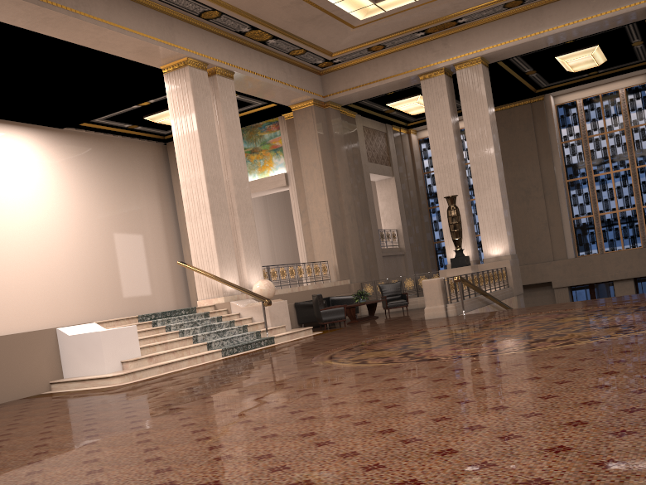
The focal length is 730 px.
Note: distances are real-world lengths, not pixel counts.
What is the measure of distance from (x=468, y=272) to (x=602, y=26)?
695 cm

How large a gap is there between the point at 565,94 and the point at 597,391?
22839 millimetres

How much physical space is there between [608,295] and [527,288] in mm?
2691

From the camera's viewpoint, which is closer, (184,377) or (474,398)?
(474,398)

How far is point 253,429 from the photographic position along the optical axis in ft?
17.1

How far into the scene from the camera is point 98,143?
2132 centimetres

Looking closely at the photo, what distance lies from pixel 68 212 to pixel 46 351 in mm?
9365

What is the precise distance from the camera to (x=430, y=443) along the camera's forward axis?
13.1 feet

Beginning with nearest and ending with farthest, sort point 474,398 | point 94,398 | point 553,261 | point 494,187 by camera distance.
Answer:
point 474,398 < point 94,398 < point 494,187 < point 553,261

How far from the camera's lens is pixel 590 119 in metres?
25.5

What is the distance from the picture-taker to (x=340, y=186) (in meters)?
21.7

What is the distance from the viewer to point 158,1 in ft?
49.9

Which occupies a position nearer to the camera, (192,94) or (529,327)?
(529,327)

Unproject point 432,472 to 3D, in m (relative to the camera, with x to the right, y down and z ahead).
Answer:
(0.52, 1.09, 3.39)

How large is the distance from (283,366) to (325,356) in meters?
0.83

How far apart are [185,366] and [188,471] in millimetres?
7932

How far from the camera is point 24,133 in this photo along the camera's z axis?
19.0 meters

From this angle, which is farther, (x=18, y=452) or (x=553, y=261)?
(x=553, y=261)

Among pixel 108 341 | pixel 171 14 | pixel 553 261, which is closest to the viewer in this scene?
pixel 108 341

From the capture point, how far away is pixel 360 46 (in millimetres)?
20202

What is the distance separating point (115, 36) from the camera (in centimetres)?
1433

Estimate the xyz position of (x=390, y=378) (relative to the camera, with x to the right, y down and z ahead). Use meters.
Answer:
(0.64, 1.29, 6.87)

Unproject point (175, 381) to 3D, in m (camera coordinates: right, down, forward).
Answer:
(-1.99, 1.88, 9.70)
